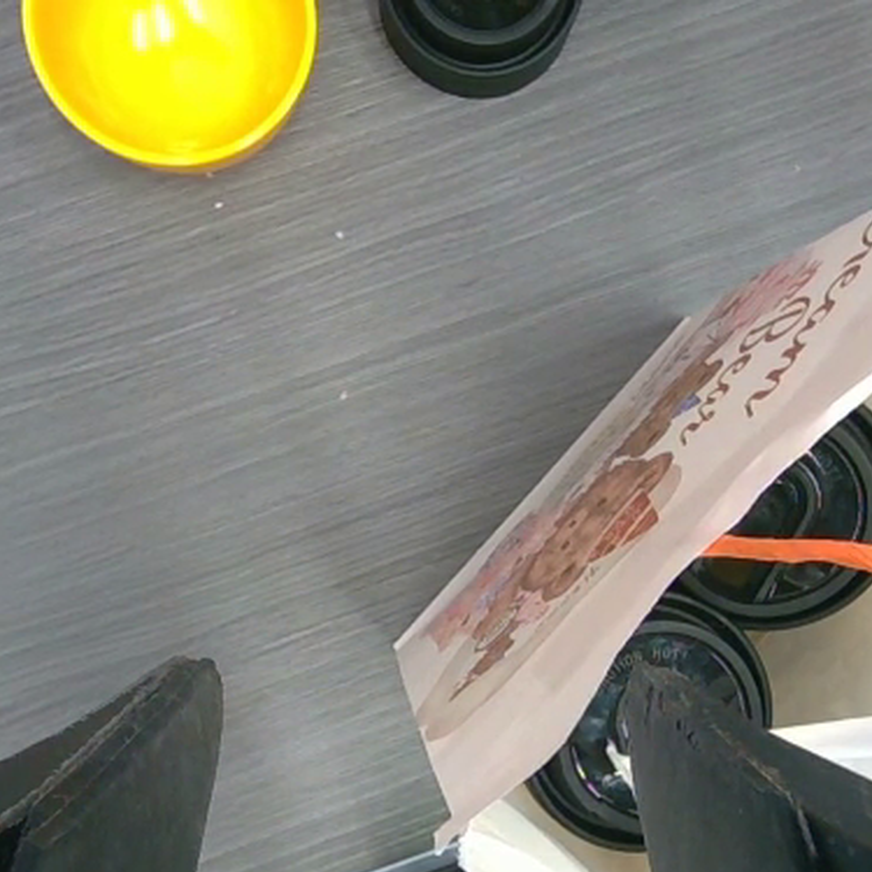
From the fingertips, how far forward (along the gripper axis) is the yellow bowl seen at 173,82 in inches?
12.8
I'd like the distance from the camera to the black lid seen at 477,47. [inches]
15.0
In this wrist-cam shot, is the black lid seen at 477,47 right of the fingers? Reply YES or NO.
YES.
By how much, and which way, is the yellow bowl seen at 173,82 off to the side of the gripper in inches?
left by 4.3
